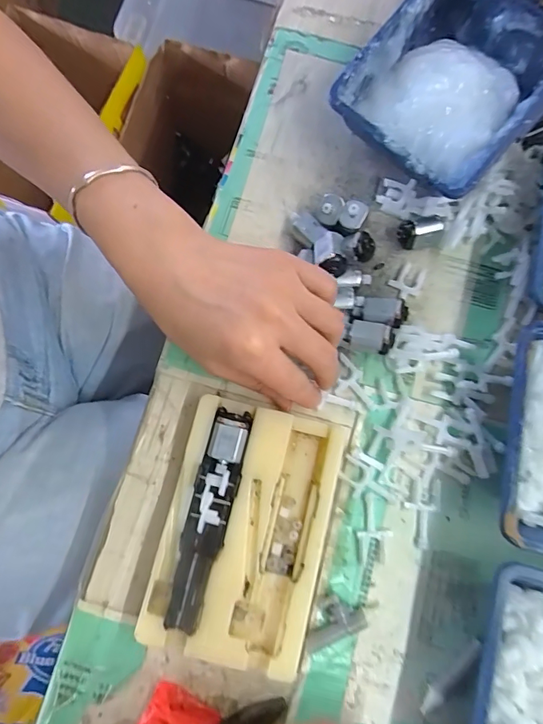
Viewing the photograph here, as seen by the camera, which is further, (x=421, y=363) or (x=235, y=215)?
(x=235, y=215)

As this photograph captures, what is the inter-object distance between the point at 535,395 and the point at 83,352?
13.73 inches

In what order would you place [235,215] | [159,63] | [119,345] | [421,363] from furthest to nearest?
1. [159,63]
2. [119,345]
3. [235,215]
4. [421,363]

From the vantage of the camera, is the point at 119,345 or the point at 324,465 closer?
the point at 324,465

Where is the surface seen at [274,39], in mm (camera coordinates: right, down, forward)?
(2, -246, 327)

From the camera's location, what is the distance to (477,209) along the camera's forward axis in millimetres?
285

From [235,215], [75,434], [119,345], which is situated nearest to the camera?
[235,215]

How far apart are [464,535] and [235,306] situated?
19.8 centimetres

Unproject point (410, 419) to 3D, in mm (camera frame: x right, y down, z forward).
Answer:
(87, 36, 269)

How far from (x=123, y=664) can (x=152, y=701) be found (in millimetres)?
26

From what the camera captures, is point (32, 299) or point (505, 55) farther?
point (32, 299)

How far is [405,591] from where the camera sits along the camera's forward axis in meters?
0.253

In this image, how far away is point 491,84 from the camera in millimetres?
279

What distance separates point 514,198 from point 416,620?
0.890ft

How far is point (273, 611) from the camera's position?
0.238m

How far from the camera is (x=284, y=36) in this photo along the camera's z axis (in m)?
0.327

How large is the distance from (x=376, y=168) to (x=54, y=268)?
279 mm

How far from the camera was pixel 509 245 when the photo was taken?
295 mm

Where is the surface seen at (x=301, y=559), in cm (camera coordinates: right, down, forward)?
(1.7, 11.1, 24.0)

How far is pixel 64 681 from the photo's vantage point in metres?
0.244

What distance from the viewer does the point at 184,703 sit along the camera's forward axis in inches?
9.39

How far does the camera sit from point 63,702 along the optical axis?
242 millimetres

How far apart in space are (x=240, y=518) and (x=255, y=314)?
0.116 metres
